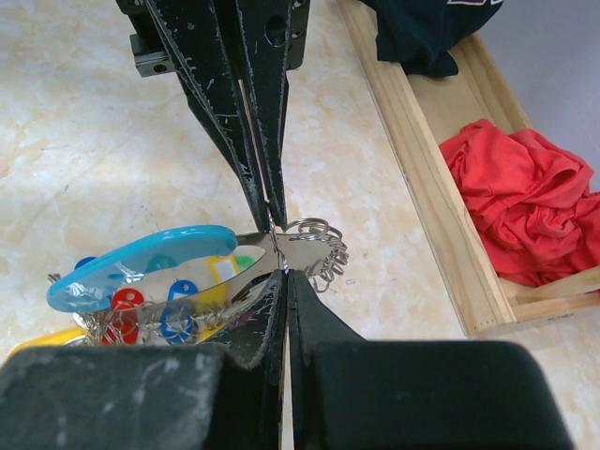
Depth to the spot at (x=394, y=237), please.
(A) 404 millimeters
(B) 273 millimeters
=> (A)
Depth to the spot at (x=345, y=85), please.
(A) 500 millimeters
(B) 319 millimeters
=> (A)
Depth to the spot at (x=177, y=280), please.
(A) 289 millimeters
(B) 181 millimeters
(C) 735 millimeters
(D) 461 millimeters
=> (A)
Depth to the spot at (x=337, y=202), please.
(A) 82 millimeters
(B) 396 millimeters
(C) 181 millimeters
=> (B)
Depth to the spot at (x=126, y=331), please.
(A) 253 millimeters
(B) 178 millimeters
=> (A)
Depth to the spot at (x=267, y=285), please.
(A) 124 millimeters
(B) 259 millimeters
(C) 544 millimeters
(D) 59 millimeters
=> (A)
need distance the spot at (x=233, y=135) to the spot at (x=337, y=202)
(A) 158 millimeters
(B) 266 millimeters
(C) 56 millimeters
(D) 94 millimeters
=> (B)
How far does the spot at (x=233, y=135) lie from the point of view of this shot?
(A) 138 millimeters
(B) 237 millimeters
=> (A)
